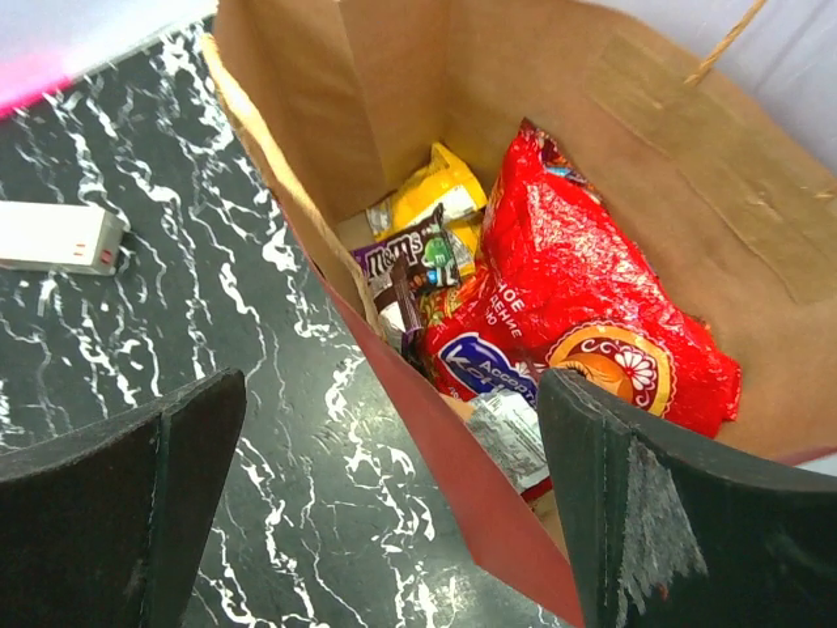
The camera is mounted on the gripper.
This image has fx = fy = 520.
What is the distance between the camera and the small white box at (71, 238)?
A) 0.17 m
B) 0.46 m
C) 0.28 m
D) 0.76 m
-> B) 0.46 m
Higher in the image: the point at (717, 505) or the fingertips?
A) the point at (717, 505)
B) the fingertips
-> B) the fingertips
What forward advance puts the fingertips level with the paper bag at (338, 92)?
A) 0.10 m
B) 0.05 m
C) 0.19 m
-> C) 0.19 m
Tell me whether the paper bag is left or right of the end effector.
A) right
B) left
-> B) left
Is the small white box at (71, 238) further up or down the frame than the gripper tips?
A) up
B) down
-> A) up
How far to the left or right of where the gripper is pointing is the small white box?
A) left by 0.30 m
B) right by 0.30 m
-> A) left by 0.30 m
